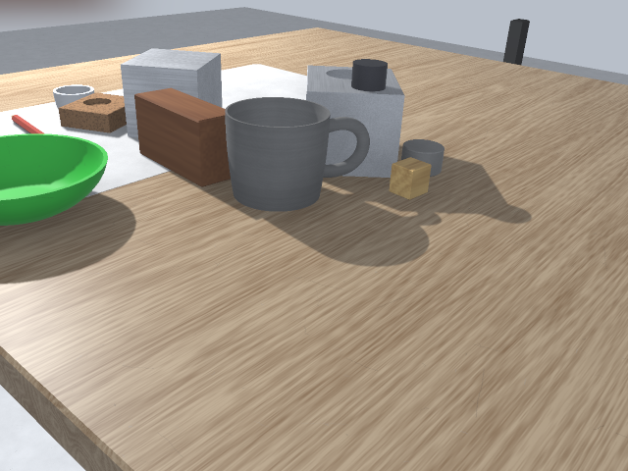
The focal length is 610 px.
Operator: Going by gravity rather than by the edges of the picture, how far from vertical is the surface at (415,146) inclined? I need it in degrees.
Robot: 88
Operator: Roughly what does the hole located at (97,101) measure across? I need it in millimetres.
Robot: 27
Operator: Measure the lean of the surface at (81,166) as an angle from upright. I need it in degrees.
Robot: 41
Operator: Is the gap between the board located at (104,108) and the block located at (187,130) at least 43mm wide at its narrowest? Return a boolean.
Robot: True
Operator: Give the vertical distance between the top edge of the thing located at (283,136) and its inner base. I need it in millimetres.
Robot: 62
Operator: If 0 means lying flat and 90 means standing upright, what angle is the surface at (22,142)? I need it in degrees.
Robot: 68
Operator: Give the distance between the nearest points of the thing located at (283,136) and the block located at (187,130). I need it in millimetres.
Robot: 5
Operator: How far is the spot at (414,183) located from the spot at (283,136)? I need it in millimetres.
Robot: 114
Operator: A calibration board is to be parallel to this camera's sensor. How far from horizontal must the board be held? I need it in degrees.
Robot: 62
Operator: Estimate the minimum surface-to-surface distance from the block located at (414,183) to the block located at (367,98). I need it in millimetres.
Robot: 16
